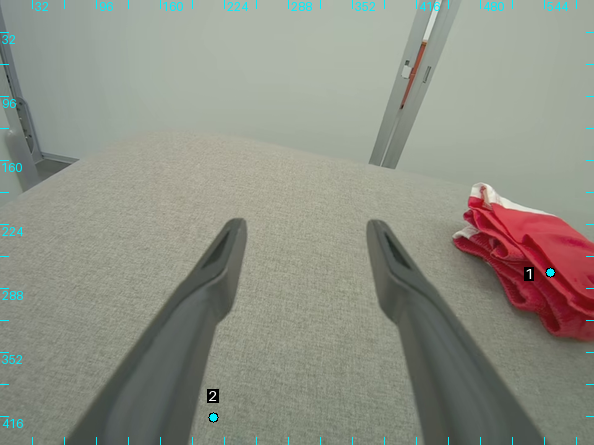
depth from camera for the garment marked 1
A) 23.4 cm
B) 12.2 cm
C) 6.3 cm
A
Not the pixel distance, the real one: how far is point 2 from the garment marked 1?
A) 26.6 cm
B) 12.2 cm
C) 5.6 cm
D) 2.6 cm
A
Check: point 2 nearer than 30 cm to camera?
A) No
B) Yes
B
